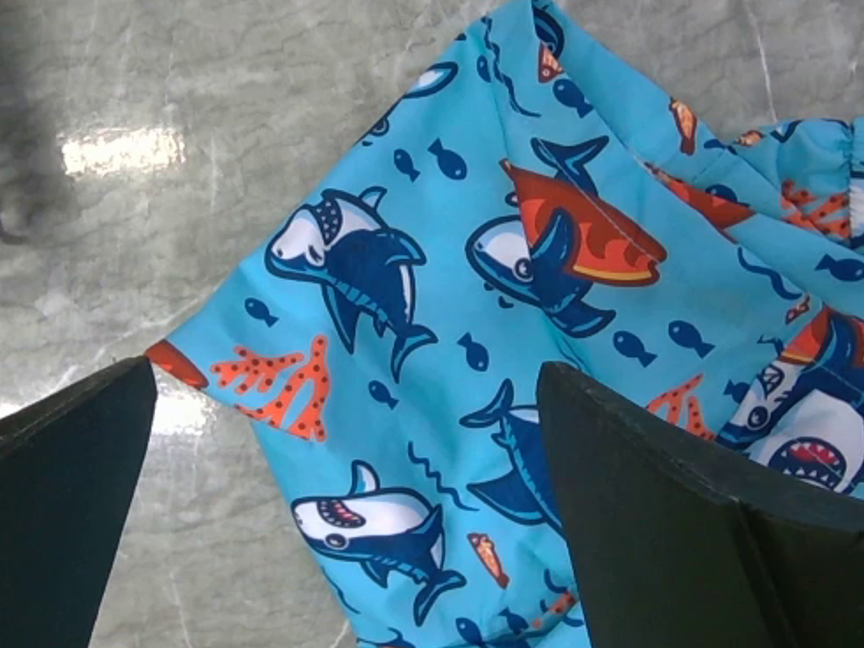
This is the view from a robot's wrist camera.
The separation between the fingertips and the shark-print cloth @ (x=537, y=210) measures 124mm.
